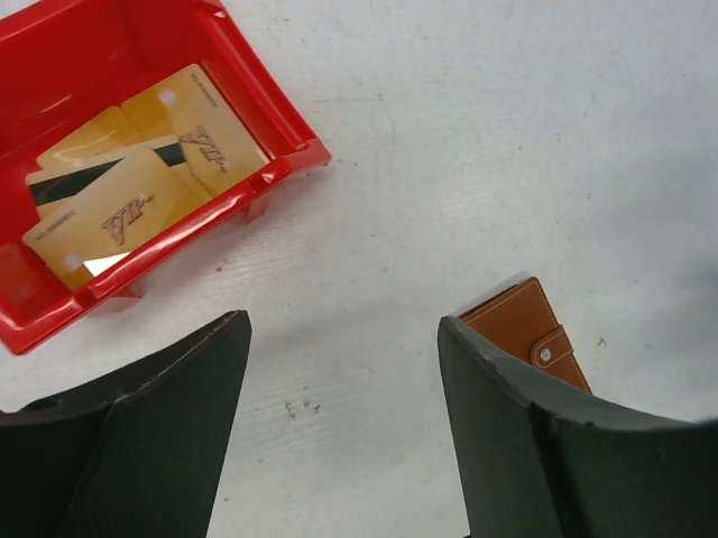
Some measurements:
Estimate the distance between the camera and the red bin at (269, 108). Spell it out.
Twenty-five centimetres.

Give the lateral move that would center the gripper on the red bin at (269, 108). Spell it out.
Left by five centimetres.

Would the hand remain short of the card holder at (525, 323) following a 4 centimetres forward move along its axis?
Yes.

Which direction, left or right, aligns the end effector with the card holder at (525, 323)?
Right.

